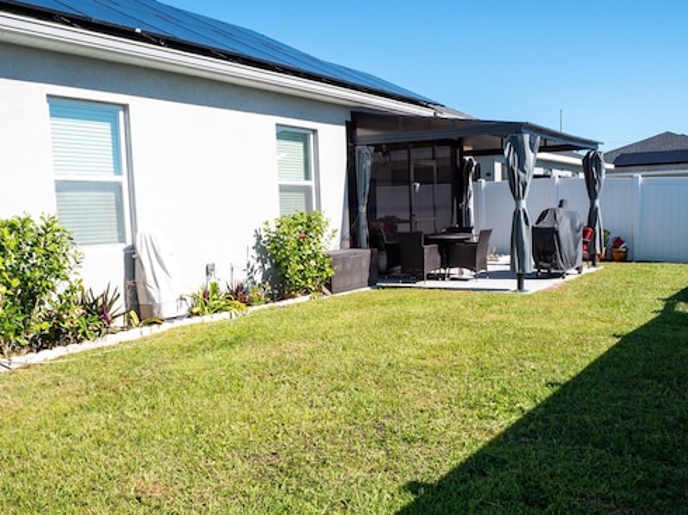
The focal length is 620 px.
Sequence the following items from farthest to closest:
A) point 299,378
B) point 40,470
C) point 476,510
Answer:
point 299,378, point 40,470, point 476,510

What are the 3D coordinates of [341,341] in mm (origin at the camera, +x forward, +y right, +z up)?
(6330, -18, -863)

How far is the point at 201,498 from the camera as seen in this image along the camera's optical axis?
122 inches

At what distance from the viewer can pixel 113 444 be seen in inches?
152

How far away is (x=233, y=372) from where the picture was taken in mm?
5351

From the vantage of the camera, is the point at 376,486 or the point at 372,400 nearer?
the point at 376,486

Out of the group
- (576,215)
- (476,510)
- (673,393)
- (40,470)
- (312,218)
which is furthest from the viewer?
(576,215)

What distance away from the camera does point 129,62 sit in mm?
7438

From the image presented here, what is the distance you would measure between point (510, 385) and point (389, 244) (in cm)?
693

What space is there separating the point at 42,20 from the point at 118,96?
4.07ft

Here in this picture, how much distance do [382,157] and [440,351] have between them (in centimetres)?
768

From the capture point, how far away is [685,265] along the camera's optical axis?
40.6ft

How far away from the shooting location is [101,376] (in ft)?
17.7

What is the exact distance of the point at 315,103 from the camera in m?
10.4

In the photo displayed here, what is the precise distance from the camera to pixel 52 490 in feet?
10.7

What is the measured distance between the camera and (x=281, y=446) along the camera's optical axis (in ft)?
12.1

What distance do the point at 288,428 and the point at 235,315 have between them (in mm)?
4378

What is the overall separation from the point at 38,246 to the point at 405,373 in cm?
373

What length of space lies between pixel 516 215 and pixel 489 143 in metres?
5.80

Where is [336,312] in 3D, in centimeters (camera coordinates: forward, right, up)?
(810, -10, -72)

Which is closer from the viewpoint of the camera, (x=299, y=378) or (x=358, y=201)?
(x=299, y=378)

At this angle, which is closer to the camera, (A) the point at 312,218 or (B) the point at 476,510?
(B) the point at 476,510

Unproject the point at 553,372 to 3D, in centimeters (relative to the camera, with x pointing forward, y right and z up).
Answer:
(491, 170, -93)
